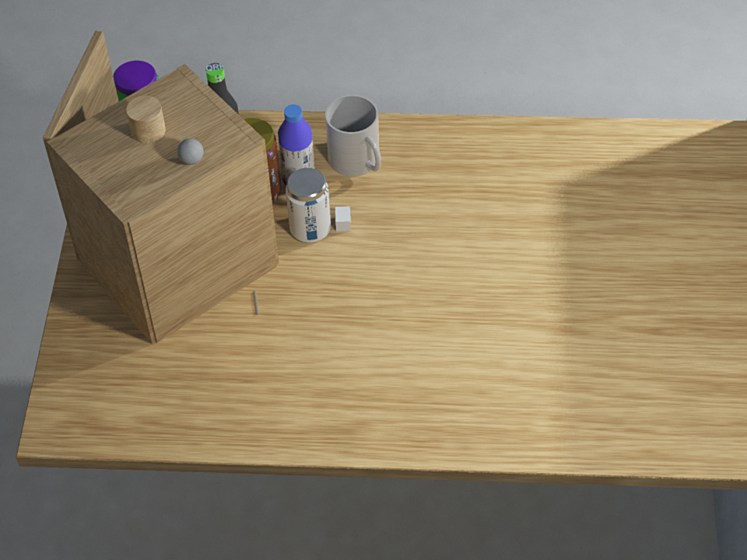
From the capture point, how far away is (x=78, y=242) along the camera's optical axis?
2542mm

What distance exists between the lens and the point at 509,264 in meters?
2.593

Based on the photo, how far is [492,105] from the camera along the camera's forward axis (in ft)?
12.076

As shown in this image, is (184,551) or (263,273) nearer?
(263,273)

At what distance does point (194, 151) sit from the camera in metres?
2.303

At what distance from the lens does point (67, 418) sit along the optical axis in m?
2.427

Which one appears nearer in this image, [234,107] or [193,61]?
[234,107]

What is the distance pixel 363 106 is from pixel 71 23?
1.440m

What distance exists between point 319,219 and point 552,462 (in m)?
0.572

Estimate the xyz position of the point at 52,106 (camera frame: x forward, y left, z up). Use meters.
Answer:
(3.709, 0.772, 0.416)

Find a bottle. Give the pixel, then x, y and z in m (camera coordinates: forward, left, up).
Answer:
(295, 142), at (2.605, 0.132, 0.232)

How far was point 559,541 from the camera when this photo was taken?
297.9 cm

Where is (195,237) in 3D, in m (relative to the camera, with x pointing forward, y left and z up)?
(2.397, 0.276, 0.066)

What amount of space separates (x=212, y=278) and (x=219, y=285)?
0.098 feet

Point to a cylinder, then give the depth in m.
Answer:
(145, 119), 2.322 m

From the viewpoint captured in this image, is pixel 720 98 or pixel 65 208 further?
pixel 720 98

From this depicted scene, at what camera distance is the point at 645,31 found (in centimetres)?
382.1

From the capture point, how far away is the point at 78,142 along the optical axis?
2.364m

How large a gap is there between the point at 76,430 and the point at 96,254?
288mm
